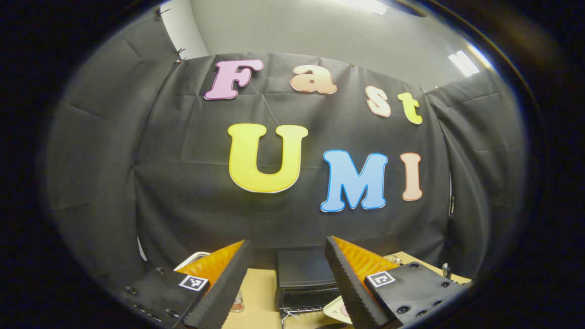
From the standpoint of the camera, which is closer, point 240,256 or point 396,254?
point 240,256

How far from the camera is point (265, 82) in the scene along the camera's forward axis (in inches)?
29.33

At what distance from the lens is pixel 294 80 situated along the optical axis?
2.501 ft

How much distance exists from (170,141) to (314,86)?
806 millimetres

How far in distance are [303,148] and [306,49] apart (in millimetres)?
1574

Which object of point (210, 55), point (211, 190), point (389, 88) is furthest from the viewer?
point (389, 88)

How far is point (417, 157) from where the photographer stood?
30.79 inches

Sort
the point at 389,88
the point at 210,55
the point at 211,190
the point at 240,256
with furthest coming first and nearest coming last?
the point at 389,88 → the point at 210,55 → the point at 211,190 → the point at 240,256

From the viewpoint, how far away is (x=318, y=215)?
0.678 meters

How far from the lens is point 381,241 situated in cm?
69.0

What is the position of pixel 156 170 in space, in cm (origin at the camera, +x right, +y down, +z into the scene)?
(-65.3, 2.5, 57.7)

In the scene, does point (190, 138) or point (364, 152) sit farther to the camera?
point (364, 152)

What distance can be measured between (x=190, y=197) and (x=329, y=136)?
719 mm

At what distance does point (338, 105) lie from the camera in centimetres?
76.6

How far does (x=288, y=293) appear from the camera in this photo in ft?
0.976

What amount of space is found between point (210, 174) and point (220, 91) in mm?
492

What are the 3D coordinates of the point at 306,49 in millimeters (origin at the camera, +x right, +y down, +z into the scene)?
(182, -1504, 1404)

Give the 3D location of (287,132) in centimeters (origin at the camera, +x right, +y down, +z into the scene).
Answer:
(-2.1, -16.1, 70.8)

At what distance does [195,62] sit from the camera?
2.279 feet

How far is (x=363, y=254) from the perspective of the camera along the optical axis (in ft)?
0.335

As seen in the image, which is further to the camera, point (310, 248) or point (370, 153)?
point (370, 153)

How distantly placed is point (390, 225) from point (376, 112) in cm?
71.7

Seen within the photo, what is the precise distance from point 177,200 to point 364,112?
1.074 meters
